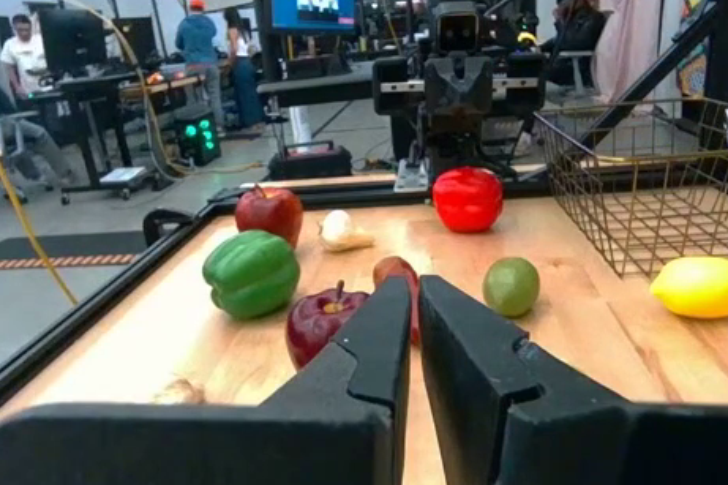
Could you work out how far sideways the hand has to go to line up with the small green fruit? right 0.111 m
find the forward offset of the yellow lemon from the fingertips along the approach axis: 0.266 m
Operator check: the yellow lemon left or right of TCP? right
